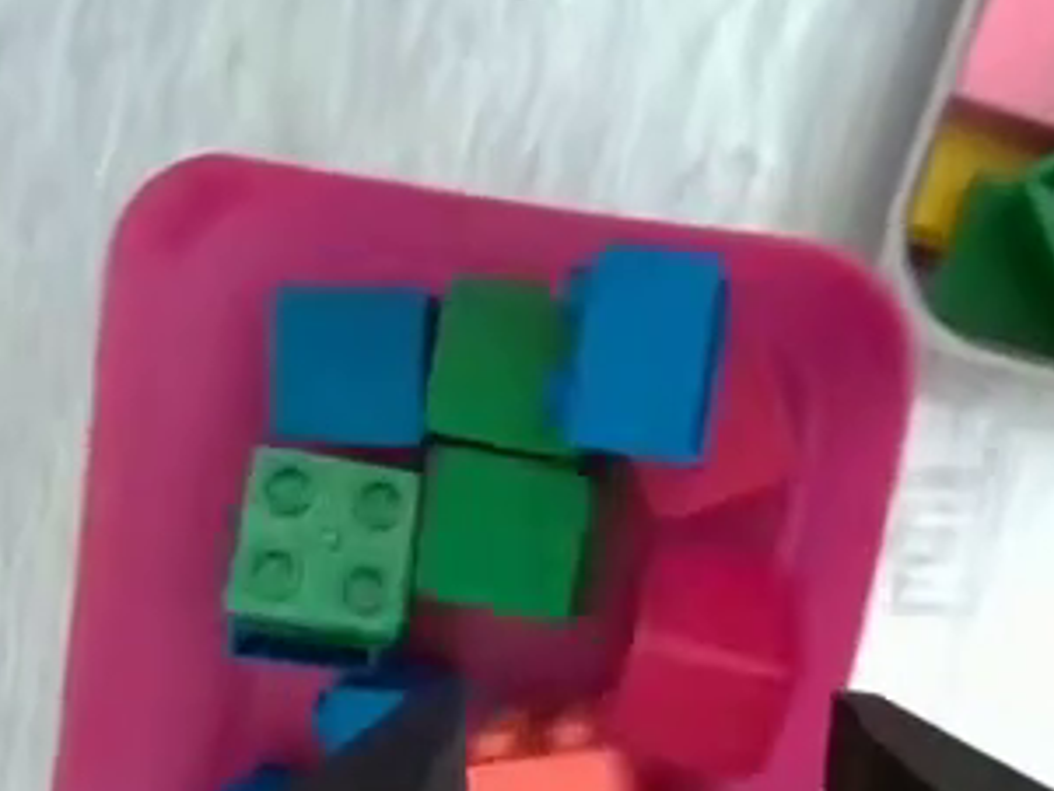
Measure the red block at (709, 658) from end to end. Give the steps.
Real span ≈ 4.1 cm
Edge pixels: (679, 765), (740, 553)
Span in pixels = √((740 - 679)² + (765 - 553)²) = 221 px
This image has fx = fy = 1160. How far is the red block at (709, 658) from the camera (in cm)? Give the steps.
Distance from the camera = focal length × real span / span in pixels = 1160 × 4.1 / 221 = 21.5 cm
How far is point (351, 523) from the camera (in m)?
0.209
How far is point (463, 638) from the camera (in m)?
0.248
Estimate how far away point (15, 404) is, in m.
0.261
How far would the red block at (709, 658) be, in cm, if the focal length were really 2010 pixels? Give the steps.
Distance from the camera = focal length × real span / span in pixels = 2010 × 4.1 / 221 = 37.3 cm
